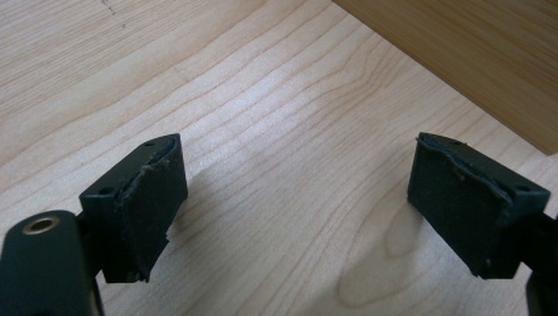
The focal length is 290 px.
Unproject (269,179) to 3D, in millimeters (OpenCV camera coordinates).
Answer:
(-4, 8, 101)

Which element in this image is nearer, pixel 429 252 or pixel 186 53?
pixel 429 252

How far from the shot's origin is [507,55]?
0.097 m

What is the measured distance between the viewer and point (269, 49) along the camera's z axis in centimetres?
12.7

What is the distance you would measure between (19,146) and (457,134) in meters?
0.166

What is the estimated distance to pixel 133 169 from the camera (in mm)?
68

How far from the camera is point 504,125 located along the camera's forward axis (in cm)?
11.2

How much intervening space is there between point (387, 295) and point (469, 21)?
0.097 m

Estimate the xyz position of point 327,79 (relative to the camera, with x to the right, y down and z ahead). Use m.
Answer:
(0.020, -0.033, 0.120)

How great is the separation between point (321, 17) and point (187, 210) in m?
0.106

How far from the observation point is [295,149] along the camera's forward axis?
0.106m

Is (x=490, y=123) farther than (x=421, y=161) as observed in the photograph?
Yes

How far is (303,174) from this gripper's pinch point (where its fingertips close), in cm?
1.0

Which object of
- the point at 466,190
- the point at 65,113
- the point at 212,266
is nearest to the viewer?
the point at 466,190

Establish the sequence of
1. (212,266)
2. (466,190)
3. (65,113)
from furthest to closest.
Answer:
(65,113) > (212,266) > (466,190)

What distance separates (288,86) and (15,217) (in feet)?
0.352

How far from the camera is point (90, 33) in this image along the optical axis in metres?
0.130

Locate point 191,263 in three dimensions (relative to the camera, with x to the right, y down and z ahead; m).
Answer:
(-0.028, 0.033, 0.089)

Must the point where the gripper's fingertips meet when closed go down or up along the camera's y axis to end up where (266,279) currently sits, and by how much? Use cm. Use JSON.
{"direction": "down", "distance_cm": 3.5}

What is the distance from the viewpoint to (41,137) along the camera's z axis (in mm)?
107

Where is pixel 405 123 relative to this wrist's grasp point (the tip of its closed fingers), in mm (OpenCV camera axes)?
(40, -16, 0)

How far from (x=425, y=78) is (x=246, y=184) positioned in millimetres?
88

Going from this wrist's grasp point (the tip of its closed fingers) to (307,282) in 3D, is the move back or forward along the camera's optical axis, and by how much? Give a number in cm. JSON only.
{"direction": "back", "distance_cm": 2.4}

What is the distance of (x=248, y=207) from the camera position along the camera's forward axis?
0.319 ft

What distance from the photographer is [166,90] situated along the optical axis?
0.117 metres

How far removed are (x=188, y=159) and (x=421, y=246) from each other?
0.085 meters
